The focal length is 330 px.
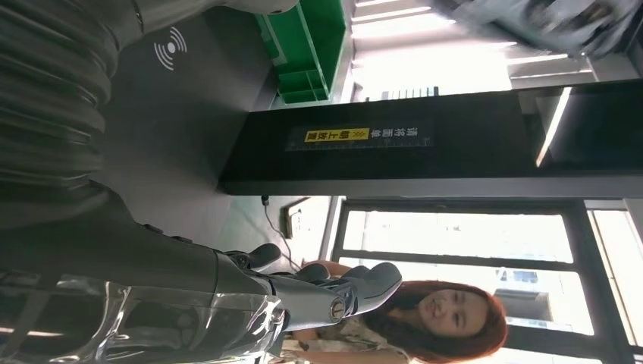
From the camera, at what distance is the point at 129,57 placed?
356 mm

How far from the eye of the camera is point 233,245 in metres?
0.571
